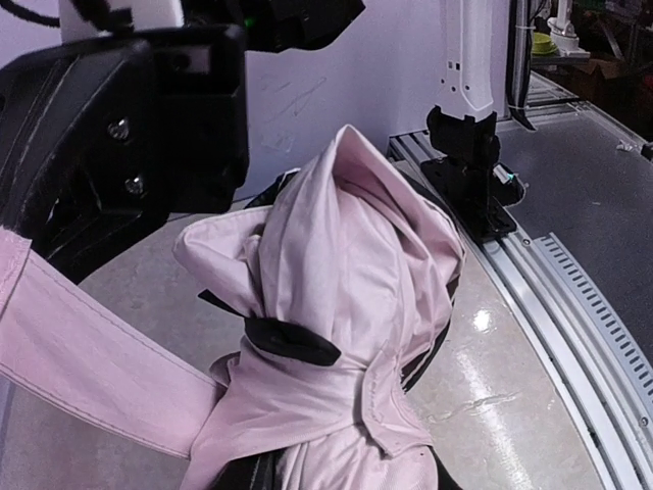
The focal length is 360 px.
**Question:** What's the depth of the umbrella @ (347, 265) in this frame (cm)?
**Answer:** around 9.2 cm

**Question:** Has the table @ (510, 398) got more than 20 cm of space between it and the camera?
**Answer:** yep

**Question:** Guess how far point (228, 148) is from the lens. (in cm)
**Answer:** around 11.3 cm

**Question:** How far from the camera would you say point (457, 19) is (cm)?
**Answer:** around 31.6 cm

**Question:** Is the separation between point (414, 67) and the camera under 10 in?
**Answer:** nope

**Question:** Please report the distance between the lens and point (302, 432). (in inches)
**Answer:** around 2.8 in

